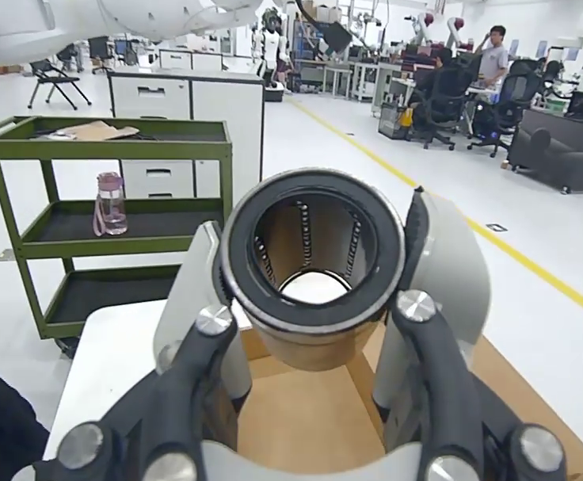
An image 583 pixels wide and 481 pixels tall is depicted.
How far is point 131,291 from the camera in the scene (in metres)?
1.560

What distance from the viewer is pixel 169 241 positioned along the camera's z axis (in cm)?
125.8

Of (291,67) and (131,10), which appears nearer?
(131,10)

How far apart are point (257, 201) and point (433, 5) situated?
7166 mm

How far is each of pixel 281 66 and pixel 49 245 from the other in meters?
5.234

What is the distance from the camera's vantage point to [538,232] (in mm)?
2206

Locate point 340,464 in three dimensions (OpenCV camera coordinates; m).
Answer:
(0.059, 0.279, 0.474)

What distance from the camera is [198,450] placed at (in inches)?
2.57

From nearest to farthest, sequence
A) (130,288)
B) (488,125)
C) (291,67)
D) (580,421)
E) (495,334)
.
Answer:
(580,421)
(495,334)
(130,288)
(488,125)
(291,67)

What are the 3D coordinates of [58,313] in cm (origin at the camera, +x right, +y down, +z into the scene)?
(-83.4, 25.7, 142.3)

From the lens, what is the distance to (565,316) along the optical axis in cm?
151.9

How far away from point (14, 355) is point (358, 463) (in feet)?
4.750

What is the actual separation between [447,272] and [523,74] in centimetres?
435.5

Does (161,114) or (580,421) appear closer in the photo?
(580,421)

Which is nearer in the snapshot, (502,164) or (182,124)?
(182,124)

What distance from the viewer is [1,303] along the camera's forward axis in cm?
166.4

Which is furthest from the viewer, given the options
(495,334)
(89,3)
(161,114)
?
(161,114)

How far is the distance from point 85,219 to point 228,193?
21.78 inches

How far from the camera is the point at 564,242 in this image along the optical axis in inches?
82.11

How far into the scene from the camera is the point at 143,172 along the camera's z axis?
1988 millimetres

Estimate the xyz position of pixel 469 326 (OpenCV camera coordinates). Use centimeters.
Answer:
(4.6, 2.2, 9.5)

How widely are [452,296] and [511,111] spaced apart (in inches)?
172.17

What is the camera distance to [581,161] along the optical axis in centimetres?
259.0
